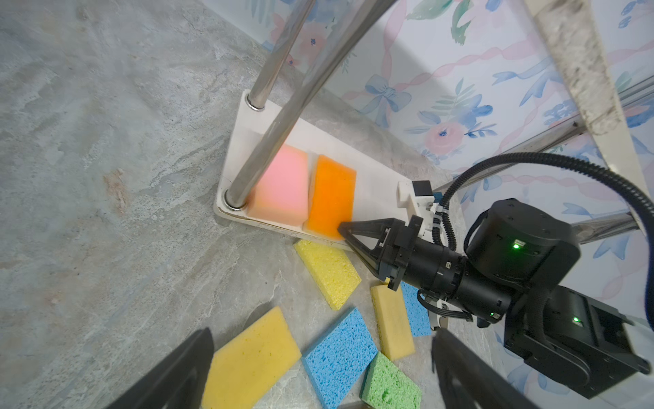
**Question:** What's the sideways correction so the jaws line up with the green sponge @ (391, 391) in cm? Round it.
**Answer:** right by 11

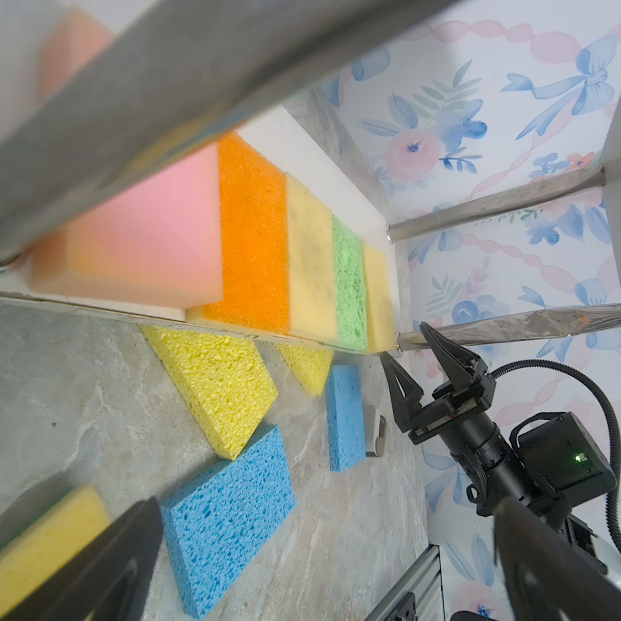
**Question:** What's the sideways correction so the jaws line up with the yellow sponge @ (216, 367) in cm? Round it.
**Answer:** left by 9

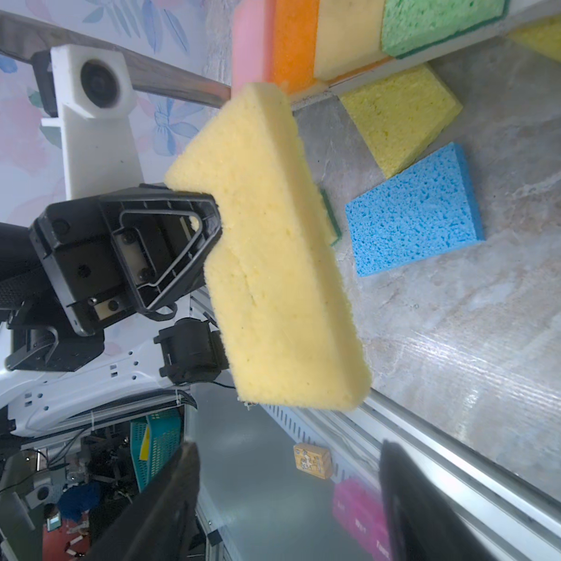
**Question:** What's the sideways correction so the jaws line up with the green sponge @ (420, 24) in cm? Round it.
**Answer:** right by 8

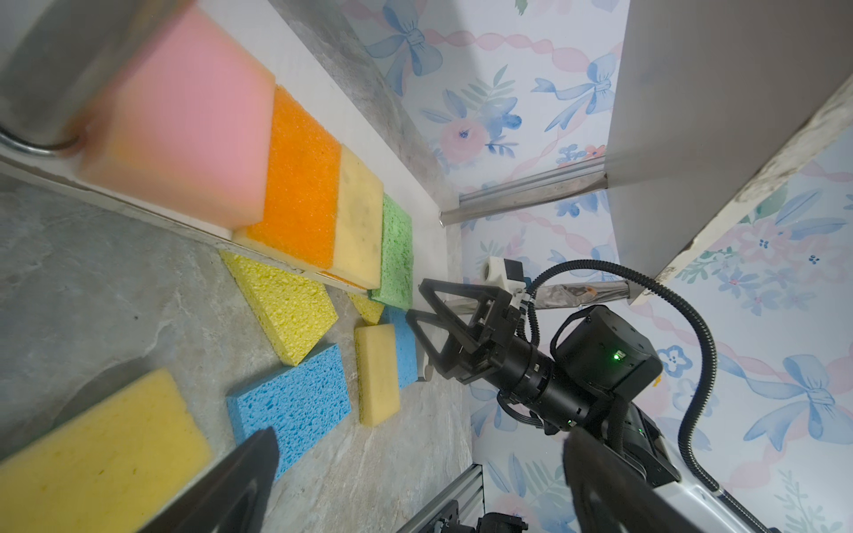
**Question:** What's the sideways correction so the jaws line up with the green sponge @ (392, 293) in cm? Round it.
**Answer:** left by 3

